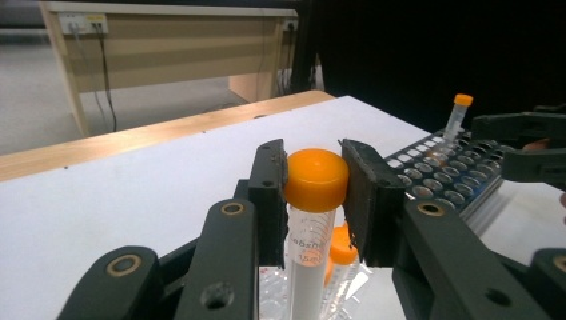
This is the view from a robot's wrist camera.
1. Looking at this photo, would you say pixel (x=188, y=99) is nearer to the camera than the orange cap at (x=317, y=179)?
No.
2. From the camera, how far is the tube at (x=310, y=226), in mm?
The tube at (x=310, y=226) is at a depth of 97 millimetres.
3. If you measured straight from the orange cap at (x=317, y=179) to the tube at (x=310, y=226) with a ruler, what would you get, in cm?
The tube at (x=310, y=226) lies at a distance from the orange cap at (x=317, y=179) of about 2.0 centimetres.
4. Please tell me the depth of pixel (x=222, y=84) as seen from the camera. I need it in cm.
From where the picture was taken, pixel (x=222, y=84) is about 261.3 centimetres away.
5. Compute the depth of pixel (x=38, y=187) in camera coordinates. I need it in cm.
Looking through the camera, pixel (x=38, y=187) is about 34.2 centimetres away.
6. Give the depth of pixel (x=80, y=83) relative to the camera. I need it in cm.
The depth of pixel (x=80, y=83) is 134.7 centimetres.
